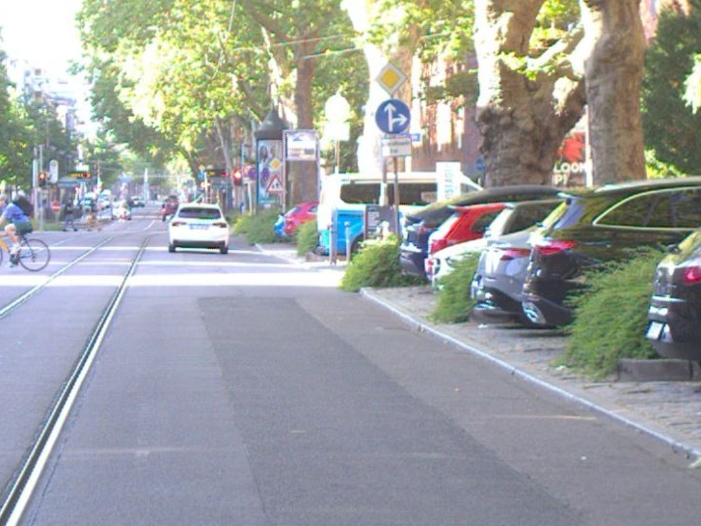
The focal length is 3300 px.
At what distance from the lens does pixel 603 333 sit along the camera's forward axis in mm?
29350

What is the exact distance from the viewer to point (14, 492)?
17.0 m

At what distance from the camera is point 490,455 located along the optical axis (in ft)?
65.5

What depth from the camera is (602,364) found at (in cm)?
2966

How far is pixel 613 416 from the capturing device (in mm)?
23868

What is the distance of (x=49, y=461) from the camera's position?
19.0 m

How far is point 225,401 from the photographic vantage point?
80.9 feet
